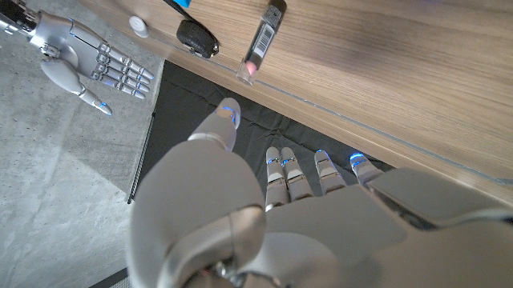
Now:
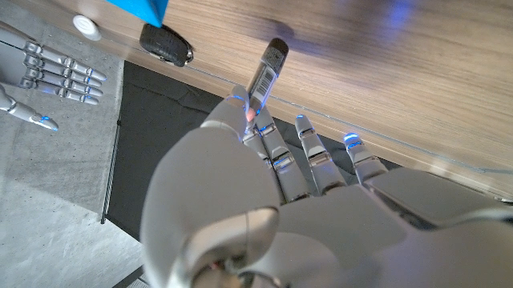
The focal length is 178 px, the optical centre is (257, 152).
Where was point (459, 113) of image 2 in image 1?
[453, 102]
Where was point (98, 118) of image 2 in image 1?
[137, 108]
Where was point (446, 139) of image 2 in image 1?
[453, 138]
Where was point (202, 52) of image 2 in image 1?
[226, 47]
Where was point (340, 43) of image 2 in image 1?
[333, 30]
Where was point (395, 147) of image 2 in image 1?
[409, 153]
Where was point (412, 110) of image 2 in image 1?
[411, 102]
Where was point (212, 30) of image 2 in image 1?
[233, 23]
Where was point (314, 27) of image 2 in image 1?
[311, 15]
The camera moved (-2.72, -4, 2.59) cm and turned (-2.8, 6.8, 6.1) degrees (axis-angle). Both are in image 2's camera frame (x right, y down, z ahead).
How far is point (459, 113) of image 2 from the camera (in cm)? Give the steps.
Same point in image 1: (453, 102)
Lens distortion: small
Without the rotation = (453, 102) rotated by (2.8, -6.8, -6.1) degrees = (408, 81)
Parallax in x = 408 - 459 = -51 px
Pixels from centre = 408 - 257 = 151 px
Depth = (focal length * move right - pixels from centre * move ahead) / parallax = (178 * (-2.72) - 151 * 2.59) / (-51) = (-484.16 - 391.09) / (-51) = -875.25 / (-51) = 17.2 cm
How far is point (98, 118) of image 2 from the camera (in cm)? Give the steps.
Same point in image 1: (137, 108)
Lens distortion: small
Without the rotation = (137, 108) rotated by (2.8, -6.8, -6.1) degrees = (96, 110)
Parallax in y = 110 - 118 = -8 px, too small to triangulate
Estimated depth ~ 88.2 cm
